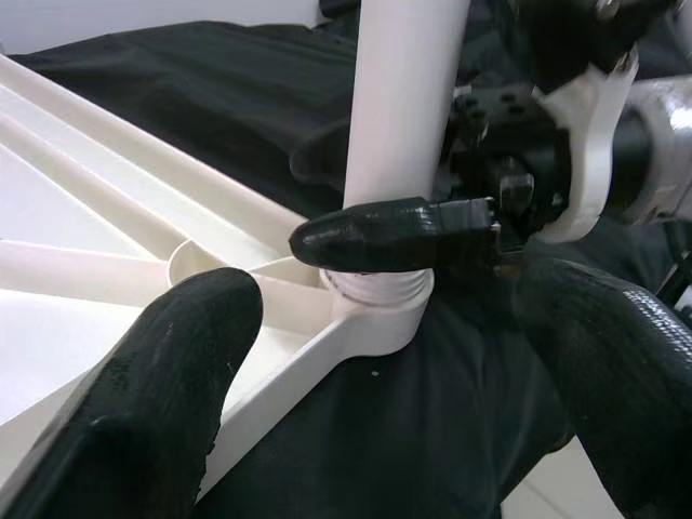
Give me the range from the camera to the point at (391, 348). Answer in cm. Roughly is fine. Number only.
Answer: 22
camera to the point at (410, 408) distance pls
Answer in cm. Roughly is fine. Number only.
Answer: 20
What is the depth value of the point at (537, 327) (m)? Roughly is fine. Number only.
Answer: 0.09
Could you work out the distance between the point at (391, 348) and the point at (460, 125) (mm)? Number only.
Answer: 111
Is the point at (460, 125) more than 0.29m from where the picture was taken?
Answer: no
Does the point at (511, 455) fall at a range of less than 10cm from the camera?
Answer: no
